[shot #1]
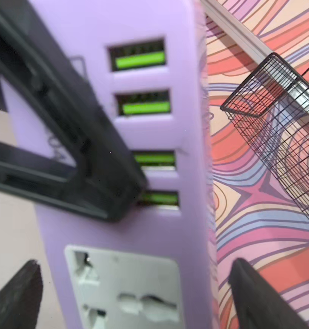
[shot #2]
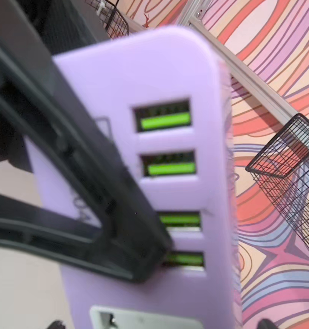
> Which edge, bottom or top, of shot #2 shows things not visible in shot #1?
top
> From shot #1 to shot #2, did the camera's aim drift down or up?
up
